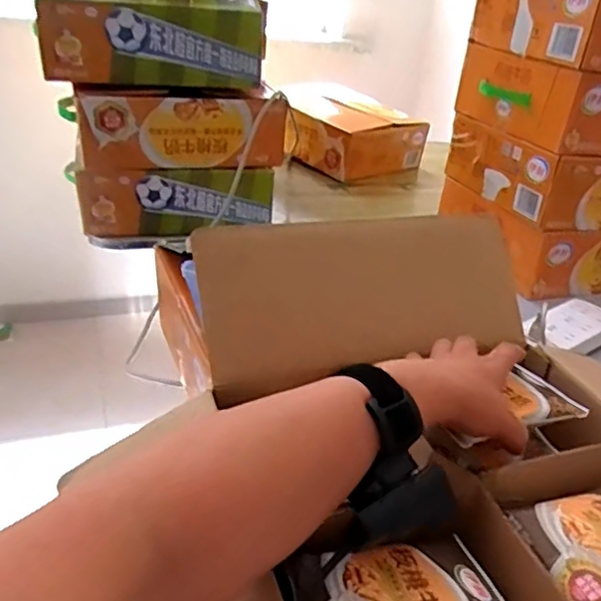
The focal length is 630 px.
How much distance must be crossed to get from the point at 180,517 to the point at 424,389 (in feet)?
0.58

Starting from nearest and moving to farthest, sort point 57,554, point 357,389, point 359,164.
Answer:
1. point 57,554
2. point 357,389
3. point 359,164

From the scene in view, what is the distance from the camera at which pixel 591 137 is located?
2.745ft

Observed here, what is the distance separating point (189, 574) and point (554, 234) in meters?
0.78

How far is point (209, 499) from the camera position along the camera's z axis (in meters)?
0.28

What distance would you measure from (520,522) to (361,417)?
0.16 metres

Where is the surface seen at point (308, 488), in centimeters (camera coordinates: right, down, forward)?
(0.4, 9.7, 32.3)

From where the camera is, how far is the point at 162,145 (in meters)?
0.96

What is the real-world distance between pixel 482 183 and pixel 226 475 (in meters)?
0.82

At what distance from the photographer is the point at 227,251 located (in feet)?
1.76

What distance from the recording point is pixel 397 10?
6.374 ft

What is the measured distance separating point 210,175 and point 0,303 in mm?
1615

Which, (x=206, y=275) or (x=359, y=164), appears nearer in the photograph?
(x=206, y=275)

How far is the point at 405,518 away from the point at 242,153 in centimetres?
71.9

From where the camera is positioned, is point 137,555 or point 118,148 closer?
point 137,555

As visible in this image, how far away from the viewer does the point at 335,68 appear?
1.93 metres

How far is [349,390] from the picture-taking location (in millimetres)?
356

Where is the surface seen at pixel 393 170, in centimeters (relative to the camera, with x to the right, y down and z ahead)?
(21.2, -29.5, 142.7)

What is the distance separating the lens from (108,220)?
3.287ft

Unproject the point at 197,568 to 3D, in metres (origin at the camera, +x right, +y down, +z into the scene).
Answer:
(-0.044, 0.115, 0.268)

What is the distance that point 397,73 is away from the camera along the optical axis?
2023mm

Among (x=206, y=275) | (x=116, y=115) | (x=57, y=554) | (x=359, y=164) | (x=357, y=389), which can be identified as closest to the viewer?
(x=57, y=554)

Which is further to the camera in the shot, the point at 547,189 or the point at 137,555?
the point at 547,189
